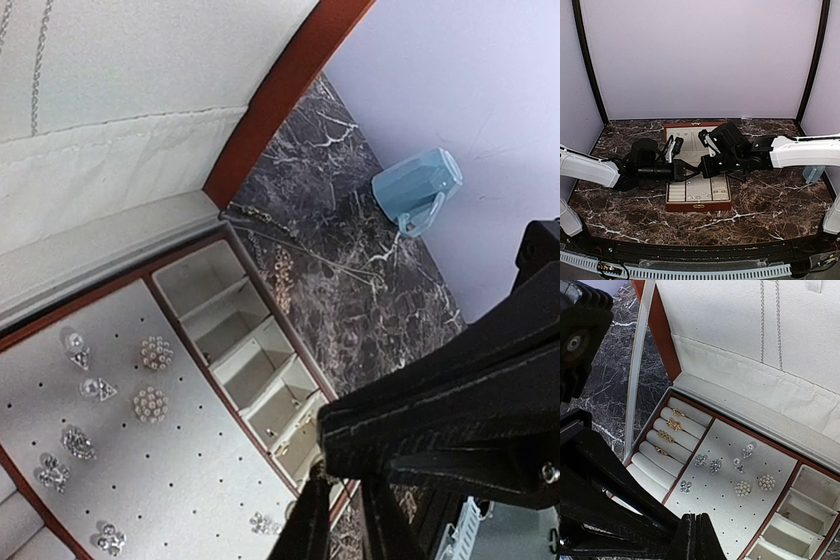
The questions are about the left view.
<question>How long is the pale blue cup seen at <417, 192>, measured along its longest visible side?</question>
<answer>Around 12.0 centimeters, longest side.</answer>
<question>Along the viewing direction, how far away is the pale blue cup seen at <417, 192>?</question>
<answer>51.6 centimeters from the camera.</answer>
